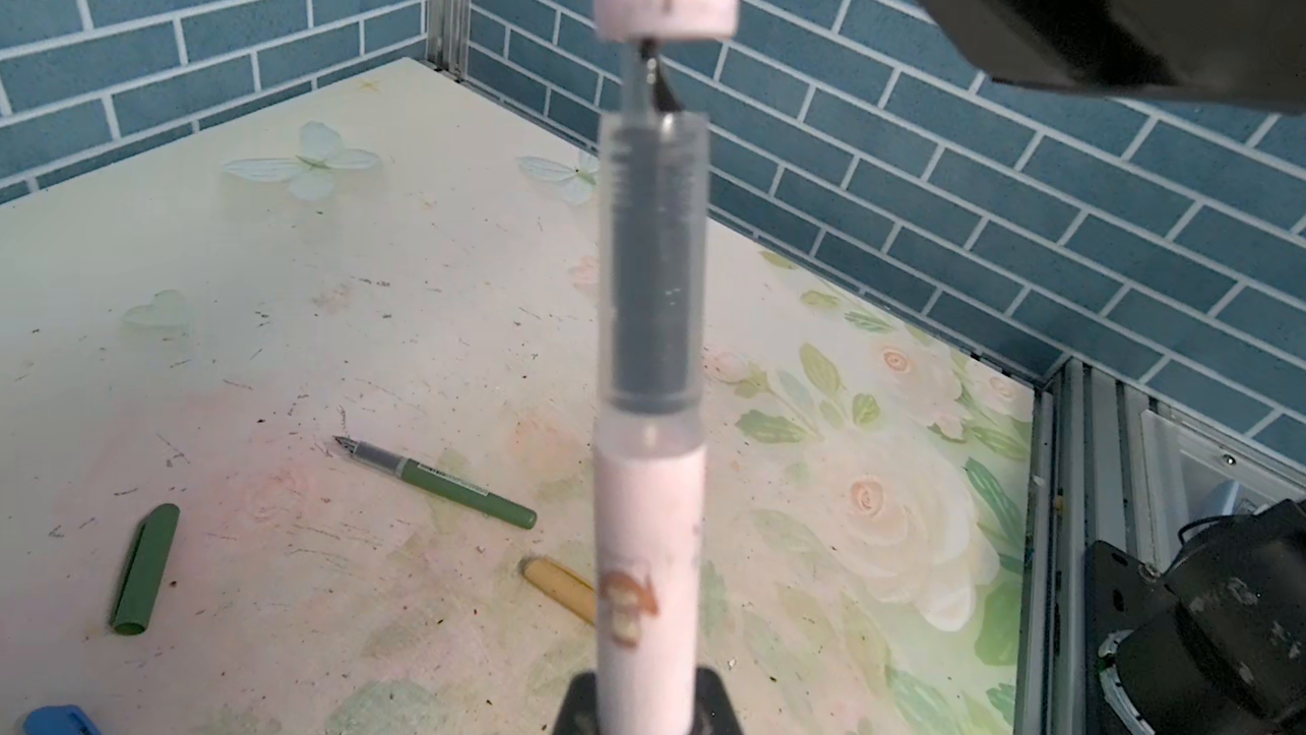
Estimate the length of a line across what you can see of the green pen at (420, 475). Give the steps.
Real size ≈ 12.4 cm
Endpoints: (335, 439), (534, 523)
Apparent size = √((534 - 335)² + (523 - 439)²) = 216 px
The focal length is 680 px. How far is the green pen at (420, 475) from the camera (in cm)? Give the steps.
Distance = focal length × real size / apparent size = 680 × 12.4 / 216 = 39.0 cm
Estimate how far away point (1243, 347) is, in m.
0.57
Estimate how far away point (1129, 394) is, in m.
0.63
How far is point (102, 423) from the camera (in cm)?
37.6
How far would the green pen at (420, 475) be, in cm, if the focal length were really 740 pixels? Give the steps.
Distance = focal length × real size / apparent size = 740 × 12.4 / 216 = 42.5 cm
